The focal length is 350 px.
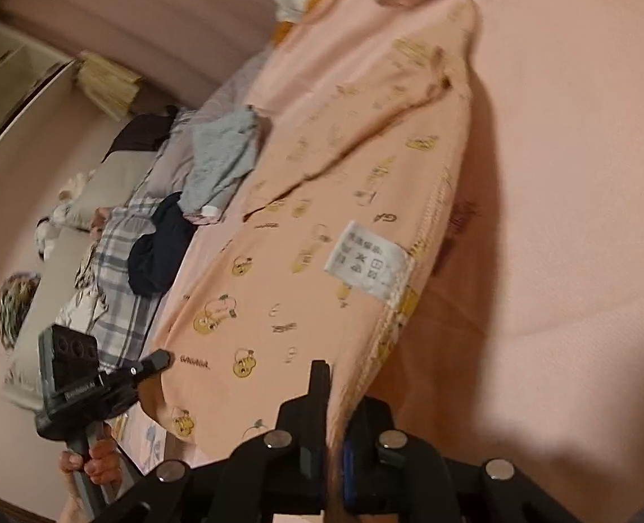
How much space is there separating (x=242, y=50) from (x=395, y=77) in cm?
133.0

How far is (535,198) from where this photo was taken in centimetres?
13.4

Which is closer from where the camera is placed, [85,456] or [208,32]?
[85,456]

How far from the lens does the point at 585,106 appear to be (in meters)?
0.12

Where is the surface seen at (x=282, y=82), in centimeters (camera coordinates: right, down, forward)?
(-8.1, -36.2, 62.8)

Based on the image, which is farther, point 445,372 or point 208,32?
point 208,32

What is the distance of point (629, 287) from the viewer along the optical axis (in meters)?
0.08

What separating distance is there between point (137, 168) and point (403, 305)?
4.953ft

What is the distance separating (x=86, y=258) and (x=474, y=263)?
122.7 cm

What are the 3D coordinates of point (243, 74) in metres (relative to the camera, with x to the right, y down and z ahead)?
(-0.336, -0.796, 1.283)

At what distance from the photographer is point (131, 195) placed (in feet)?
4.02

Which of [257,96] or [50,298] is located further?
[50,298]

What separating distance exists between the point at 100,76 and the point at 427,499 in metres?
1.98

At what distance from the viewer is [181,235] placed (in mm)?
788

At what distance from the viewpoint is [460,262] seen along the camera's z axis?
0.518 feet

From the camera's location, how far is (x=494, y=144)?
16.7 cm

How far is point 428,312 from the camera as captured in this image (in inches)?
6.36

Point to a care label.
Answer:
[370, 267]
